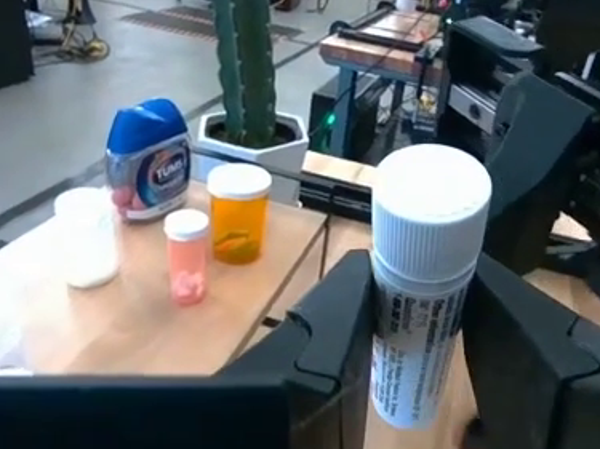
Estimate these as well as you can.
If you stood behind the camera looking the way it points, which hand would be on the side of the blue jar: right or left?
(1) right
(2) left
2
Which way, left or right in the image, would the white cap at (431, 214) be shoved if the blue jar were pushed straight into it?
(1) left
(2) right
2
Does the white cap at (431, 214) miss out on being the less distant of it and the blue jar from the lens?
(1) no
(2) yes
1
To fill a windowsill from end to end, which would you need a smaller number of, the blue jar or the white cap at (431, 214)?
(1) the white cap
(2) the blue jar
2
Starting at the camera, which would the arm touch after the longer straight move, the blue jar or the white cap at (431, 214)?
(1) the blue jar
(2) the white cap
1
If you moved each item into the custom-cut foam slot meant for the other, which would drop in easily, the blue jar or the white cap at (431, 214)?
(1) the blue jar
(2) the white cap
2
